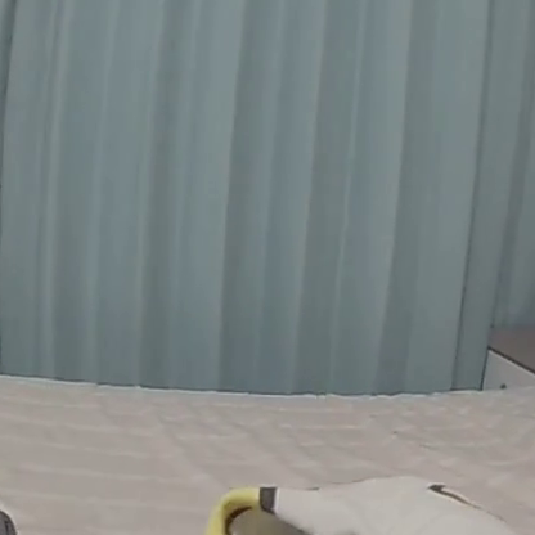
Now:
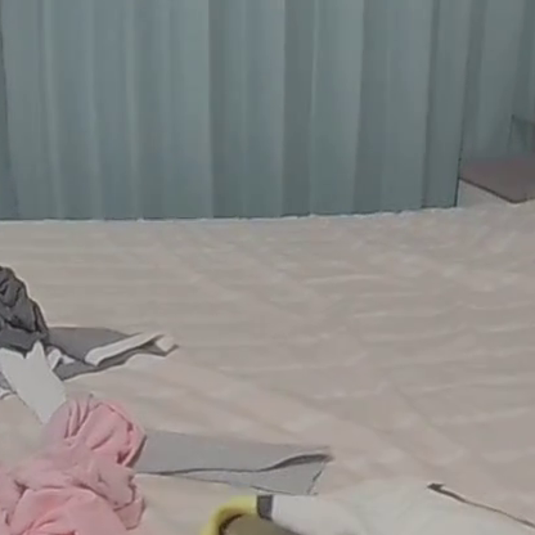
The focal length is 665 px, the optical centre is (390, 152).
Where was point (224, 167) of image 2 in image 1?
[235, 322]
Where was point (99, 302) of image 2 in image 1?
[86, 504]
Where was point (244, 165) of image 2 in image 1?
[257, 321]
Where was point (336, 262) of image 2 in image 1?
[364, 463]
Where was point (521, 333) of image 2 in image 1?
out of view
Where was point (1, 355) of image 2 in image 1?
out of view
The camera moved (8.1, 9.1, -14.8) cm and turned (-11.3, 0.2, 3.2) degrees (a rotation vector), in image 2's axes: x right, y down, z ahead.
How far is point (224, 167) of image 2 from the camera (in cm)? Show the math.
Match in image 1: (235, 322)
Lens distortion: too large to triangulate
Depth ≈ 176.4 cm
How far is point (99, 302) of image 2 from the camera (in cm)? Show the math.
Match in image 1: (86, 504)
Lens distortion: too large to triangulate
Depth ≈ 102.7 cm
